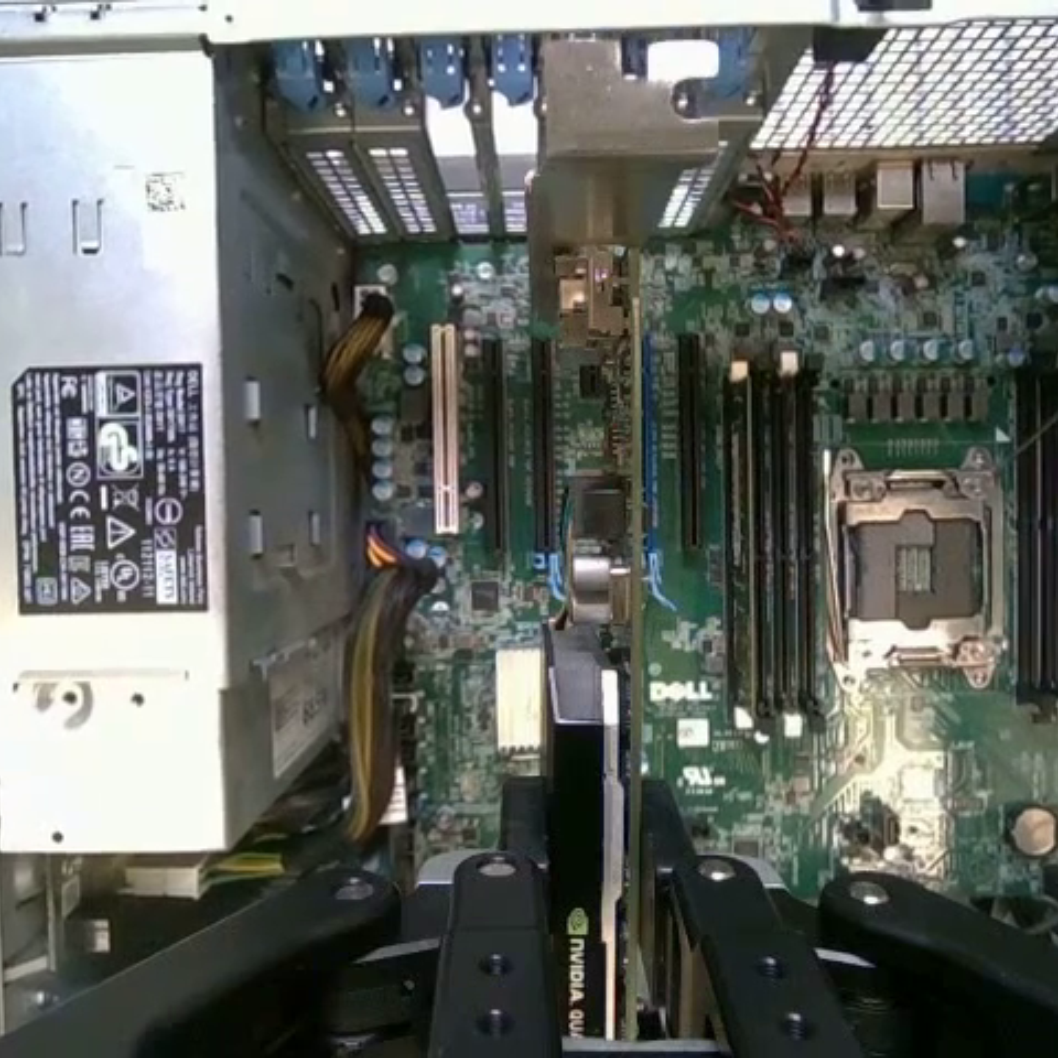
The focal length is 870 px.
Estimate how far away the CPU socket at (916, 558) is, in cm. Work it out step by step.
True size: about 8.3 cm
Edge pixels: (916, 470), (916, 666)
Size in pixels = 666 - 470 = 196 px
Distance from the camera = focal length * true size / size in pixels = 870 * 8.3 / 196 = 36.8 cm
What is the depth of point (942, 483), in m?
0.36
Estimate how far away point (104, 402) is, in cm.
22.5
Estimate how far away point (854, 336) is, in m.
0.36
